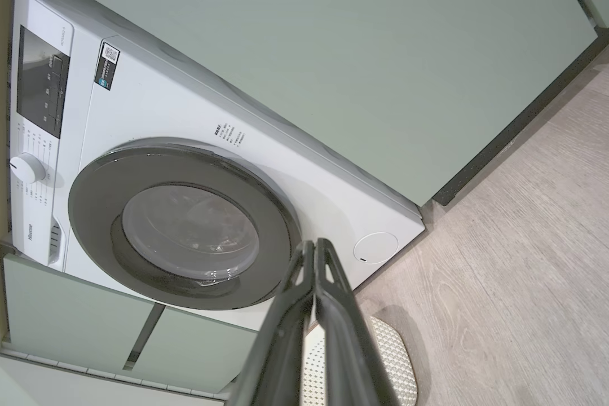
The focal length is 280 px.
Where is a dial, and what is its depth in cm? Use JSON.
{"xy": [26, 167], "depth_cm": 48.6}
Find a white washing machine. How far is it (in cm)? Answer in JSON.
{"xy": [174, 188], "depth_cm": 55.7}
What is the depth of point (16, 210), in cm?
54.4
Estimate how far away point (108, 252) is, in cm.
61.3
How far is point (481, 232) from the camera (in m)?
0.577
